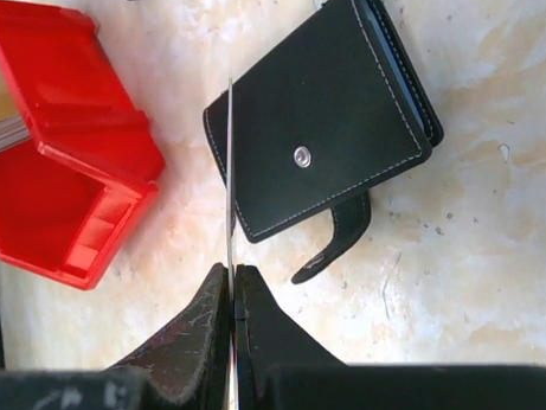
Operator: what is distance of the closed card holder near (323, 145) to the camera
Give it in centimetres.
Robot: 21.6 centimetres.
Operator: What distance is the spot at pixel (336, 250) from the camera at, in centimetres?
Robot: 22.5 centimetres.
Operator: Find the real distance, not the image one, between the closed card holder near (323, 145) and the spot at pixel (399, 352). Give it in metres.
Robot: 0.097 metres.
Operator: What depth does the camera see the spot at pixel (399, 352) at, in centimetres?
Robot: 22.8 centimetres.
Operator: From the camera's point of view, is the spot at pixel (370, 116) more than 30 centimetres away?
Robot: No.
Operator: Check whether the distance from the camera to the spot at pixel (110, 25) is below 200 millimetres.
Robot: No.
